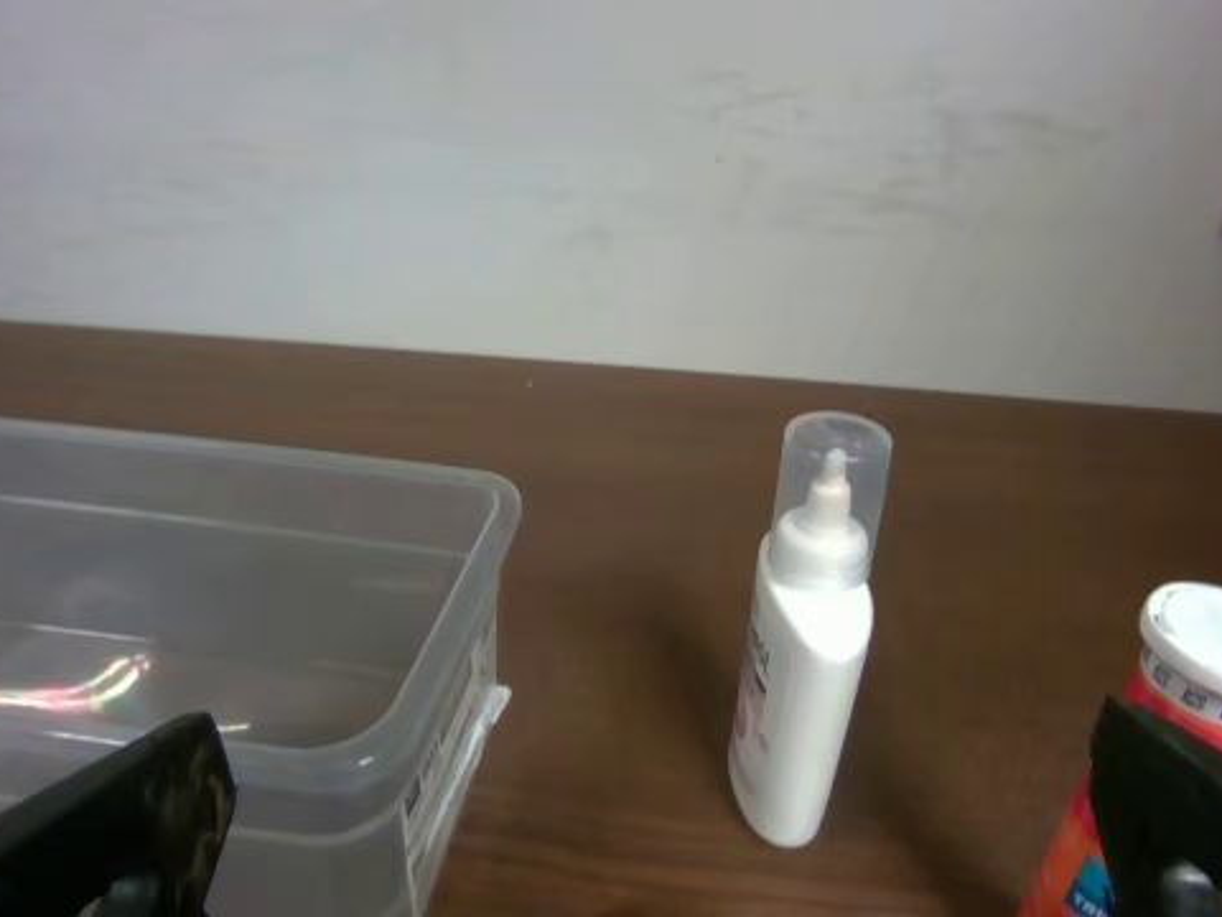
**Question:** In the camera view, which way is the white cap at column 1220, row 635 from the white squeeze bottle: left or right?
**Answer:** right

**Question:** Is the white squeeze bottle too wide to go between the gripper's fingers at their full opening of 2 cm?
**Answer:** Yes.

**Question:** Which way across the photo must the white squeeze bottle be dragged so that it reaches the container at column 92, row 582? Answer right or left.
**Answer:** left

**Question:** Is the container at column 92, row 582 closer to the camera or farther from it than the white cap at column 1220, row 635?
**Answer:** farther

